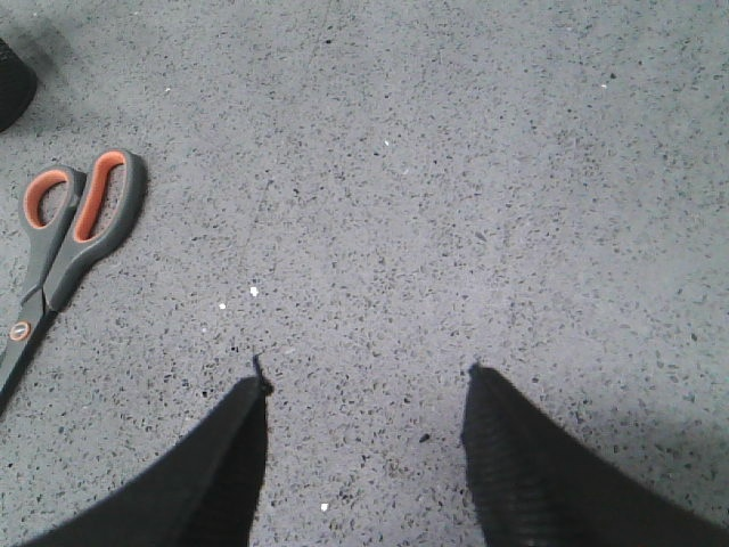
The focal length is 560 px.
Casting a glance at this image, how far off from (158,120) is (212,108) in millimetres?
37

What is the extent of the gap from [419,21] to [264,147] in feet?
0.428

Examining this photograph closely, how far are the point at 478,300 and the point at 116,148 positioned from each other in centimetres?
23.7

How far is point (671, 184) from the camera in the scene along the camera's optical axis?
268 millimetres

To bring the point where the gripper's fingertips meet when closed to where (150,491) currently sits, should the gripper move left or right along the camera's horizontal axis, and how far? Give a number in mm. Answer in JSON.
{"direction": "left", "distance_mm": 29}

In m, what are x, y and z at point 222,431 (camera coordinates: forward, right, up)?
(0.089, -0.023, -0.027)

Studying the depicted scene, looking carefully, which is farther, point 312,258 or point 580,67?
point 580,67

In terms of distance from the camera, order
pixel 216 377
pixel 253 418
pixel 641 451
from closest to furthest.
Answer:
pixel 253 418 < pixel 641 451 < pixel 216 377

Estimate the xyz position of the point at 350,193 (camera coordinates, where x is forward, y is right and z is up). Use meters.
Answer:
(0.304, -0.010, 0.037)

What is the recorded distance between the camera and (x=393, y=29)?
36.1cm

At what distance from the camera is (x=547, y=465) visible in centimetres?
7.7

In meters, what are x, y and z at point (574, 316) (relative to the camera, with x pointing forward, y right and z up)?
(0.247, 0.091, -0.024)

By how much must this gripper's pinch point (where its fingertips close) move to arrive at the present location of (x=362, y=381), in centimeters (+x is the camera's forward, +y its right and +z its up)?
(13.5, -0.3, -2.2)

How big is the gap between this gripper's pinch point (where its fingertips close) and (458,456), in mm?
127

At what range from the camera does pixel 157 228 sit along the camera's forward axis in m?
0.320

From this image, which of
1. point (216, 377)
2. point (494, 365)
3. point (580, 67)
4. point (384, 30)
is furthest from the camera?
point (384, 30)

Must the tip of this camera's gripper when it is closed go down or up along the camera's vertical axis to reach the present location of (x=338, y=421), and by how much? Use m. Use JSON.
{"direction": "down", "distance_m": 0.038}

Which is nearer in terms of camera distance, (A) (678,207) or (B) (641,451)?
(B) (641,451)

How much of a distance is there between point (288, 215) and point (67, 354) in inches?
5.29

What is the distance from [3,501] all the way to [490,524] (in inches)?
10.08

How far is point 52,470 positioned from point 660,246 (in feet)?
0.977

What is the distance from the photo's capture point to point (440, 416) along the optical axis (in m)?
0.238

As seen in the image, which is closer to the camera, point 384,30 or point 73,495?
point 73,495

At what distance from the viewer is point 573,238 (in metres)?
0.265

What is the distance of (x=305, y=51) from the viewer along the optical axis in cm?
36.6

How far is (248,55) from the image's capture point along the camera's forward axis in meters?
0.376

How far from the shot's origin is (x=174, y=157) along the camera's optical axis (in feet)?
1.129
